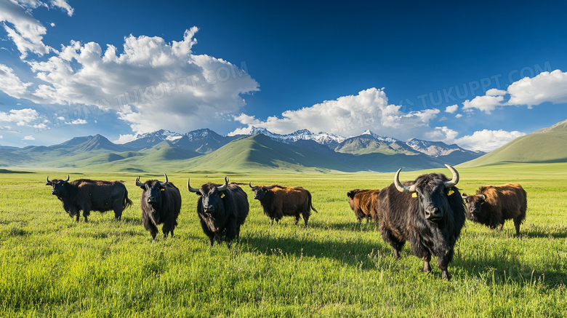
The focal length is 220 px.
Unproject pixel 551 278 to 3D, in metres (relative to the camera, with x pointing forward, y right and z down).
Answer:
(4.81, 5.84, 2.60)

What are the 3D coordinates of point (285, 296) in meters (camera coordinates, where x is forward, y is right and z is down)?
(4.10, 0.03, 2.56)

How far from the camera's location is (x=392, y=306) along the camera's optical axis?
146 inches

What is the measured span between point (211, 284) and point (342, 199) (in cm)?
1875

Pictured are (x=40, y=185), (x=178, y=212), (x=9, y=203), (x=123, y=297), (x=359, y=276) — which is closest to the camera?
(x=123, y=297)

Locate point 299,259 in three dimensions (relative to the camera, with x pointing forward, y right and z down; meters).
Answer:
(5.61, 0.40, 2.55)

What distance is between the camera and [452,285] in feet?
14.8

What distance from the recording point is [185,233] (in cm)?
870

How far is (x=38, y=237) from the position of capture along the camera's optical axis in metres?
7.17

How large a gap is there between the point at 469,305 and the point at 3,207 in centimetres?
2151

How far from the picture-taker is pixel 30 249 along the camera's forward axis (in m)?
5.86

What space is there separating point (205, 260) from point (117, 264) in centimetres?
188

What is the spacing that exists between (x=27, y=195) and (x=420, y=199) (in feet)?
97.1

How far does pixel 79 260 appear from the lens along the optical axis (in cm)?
508

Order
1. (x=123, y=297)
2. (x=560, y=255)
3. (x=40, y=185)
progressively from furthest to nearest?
(x=40, y=185) → (x=560, y=255) → (x=123, y=297)

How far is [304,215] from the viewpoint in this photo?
11484 millimetres

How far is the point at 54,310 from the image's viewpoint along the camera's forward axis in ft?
11.1

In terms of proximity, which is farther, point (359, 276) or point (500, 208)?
point (500, 208)

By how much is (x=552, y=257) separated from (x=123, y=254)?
10944 mm

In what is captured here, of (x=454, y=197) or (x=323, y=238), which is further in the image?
(x=323, y=238)

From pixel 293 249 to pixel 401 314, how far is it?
368 centimetres

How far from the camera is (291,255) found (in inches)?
234

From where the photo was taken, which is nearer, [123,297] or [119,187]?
[123,297]
